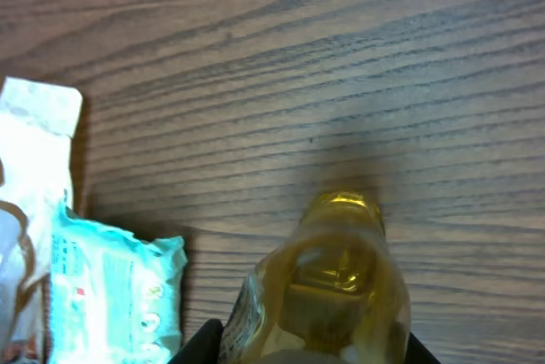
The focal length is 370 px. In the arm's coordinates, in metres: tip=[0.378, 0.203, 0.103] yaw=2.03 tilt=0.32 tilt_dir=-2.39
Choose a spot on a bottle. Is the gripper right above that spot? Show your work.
Bottle: pixel (324, 297)
Spot straight below the gripper: (336, 244)
Error right in the picture ≈ 0.003 m
Error up in the picture ≈ 0.015 m, after correcting for the viewing angle (in raw pixels, the point is below the landing spot)
Picture right, in the arm's axes = (cos(yaw), sin(yaw)) = (cos(2.03), sin(2.03)) = (-0.443, 0.896)
Picture up, in the arm's axes = (-sin(yaw), cos(yaw)) = (-0.896, -0.443)
Move = error right · picture right + error up · picture up = 0.003 · (-0.443, 0.896) + 0.015 · (-0.896, -0.443) = (-0.015, -0.004) m
Goal = tip + move = (0.378, 0.203) + (-0.015, -0.004) = (0.363, 0.199) m
Length of the move = √((-0.015)² + (-0.004)²) = 0.016 m
Lined up (within 0.02 m)? 0.016 < 0.02, so yes
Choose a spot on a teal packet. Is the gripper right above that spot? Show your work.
Teal packet: pixel (117, 273)
Spot straight below the gripper: (336, 244)
Error right in the picture ≈ -0.108 m
Error up in the picture ≈ -0.011 m
Picture right, in the arm's axes = (cos(yaw), sin(yaw)) = (cos(2.03), sin(2.03)) = (-0.443, 0.896)
Picture up, in the arm's axes = (-sin(yaw), cos(yaw)) = (-0.896, -0.443)
Move = error right · picture right + error up · picture up = -0.108 · (-0.443, 0.896) + (-0.011) · (-0.896, -0.443) = (0.058, -0.092) m
Goal = tip + move = (0.378, 0.203) + (0.058, -0.092) = (0.436, 0.111) m
Length of the move = √(0.058² + (-0.092)²) = 0.109 m
Lined up (within 0.02 m)? 0.109 ≥ 0.02, so no
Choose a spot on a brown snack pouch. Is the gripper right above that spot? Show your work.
Brown snack pouch: pixel (15, 114)
Spot straight below the gripper: (336, 244)
Error right in the picture ≈ -0.175 m
Error up in the picture ≈ 0.070 m
Picture right, in the arm's axes = (cos(yaw), sin(yaw)) = (cos(2.03), sin(2.03)) = (-0.443, 0.896)
Picture up, in the arm's axes = (-sin(yaw), cos(yaw)) = (-0.896, -0.443)
Move = error right · picture right + error up · picture up = -0.175 · (-0.443, 0.896) + 0.070 · (-0.896, -0.443) = (0.015, -0.188) m
Goal = tip + move = (0.378, 0.203) + (0.015, -0.188) = (0.393, 0.015) m
Length of the move = √(0.015² + (-0.188)²) = 0.189 m
Lined up (within 0.02 m)? 0.189 ≥ 0.02, so no
